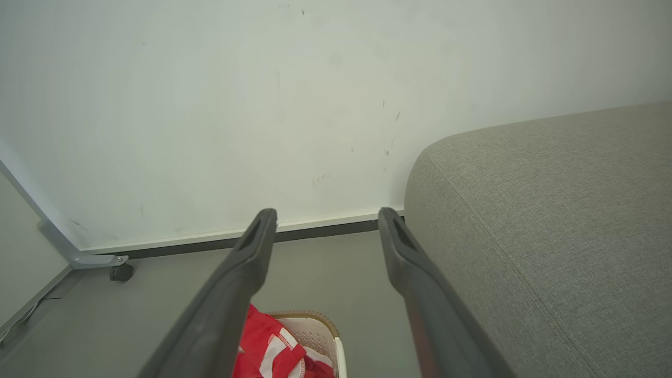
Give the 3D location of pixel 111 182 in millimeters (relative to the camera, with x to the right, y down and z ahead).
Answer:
(-669, -83, 722)

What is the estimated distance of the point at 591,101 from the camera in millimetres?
582

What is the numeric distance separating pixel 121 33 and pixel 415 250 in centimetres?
77.3

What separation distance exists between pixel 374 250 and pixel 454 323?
696 millimetres

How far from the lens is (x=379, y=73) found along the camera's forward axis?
56.6 cm

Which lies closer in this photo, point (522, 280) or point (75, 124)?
point (522, 280)

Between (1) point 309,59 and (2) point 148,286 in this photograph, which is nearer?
(1) point 309,59

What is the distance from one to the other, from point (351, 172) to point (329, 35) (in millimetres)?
323

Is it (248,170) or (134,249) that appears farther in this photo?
(134,249)

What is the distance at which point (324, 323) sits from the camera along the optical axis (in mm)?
427

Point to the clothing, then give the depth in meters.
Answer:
[268, 340], 0.427 meters

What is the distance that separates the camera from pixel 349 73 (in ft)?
1.860

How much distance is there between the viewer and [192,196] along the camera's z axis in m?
0.747

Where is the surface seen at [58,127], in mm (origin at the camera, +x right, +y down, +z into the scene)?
(-746, -222, 630)

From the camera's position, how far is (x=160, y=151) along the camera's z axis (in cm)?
67.1

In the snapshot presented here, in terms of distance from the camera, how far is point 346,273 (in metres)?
0.699

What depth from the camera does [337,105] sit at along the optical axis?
1.985 feet

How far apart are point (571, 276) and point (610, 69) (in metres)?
0.662
